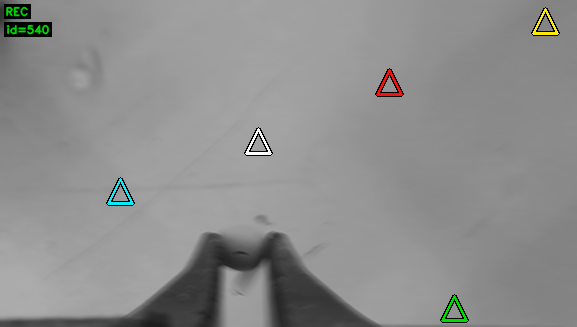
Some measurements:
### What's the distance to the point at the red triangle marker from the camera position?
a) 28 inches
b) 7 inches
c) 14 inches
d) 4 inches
c

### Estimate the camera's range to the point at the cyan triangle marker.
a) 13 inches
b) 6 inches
a

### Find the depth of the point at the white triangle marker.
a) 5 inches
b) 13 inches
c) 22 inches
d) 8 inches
b

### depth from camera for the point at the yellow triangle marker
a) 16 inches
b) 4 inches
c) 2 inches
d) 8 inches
a

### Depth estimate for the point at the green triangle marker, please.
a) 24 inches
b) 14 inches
b

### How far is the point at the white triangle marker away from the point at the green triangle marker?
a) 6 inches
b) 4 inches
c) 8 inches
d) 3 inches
c

